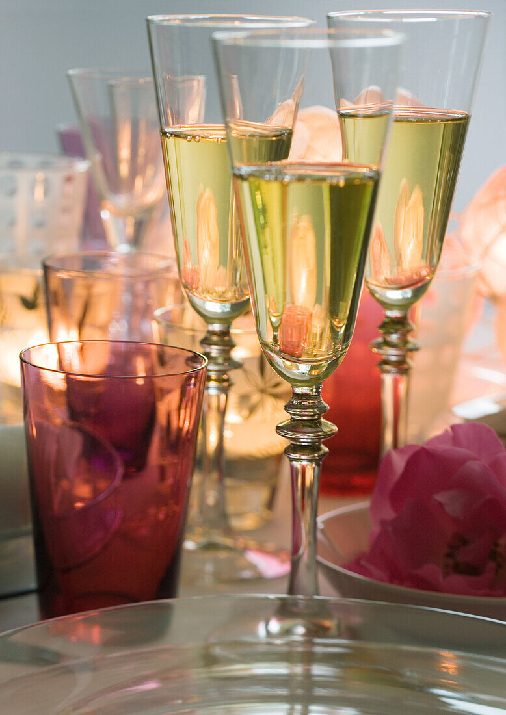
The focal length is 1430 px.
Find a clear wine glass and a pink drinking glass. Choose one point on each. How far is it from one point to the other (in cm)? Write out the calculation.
Clear wine glass: pixel (304, 221), depth ≈ 49.6 cm
Pink drinking glass: pixel (108, 467), depth ≈ 54.4 cm
Gap across the image ≈ 11.5 cm
Depth gap = 54.4 - 49.6 = 4.8 cm
Straight-line distance = √(gap across the image² + depth gap²) = √(11.5² + 4.8²) = 12.5 cm
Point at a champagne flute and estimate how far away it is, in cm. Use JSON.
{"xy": [212, 259], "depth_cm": 58.6}
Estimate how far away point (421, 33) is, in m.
0.592
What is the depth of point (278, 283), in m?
0.507
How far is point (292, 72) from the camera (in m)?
0.521
